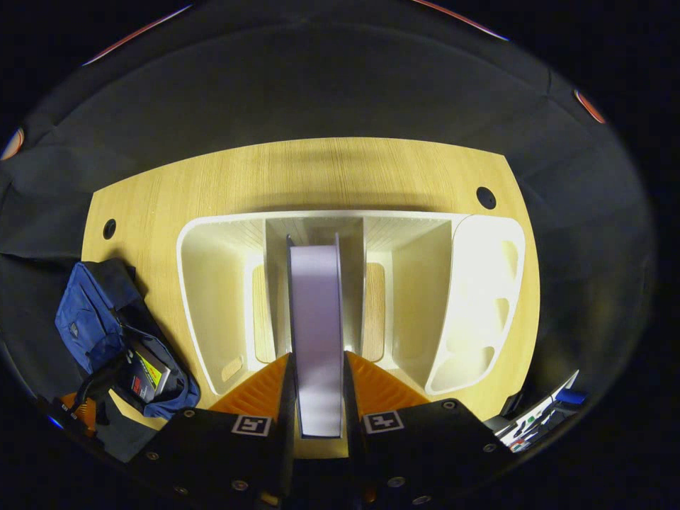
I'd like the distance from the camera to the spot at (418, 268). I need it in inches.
11 in.
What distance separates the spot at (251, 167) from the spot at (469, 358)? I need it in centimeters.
48 cm.
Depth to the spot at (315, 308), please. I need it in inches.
5 in.
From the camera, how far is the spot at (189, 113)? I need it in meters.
0.20 m.
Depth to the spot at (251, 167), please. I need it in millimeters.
375 mm.
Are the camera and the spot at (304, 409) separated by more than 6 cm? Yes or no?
Yes.
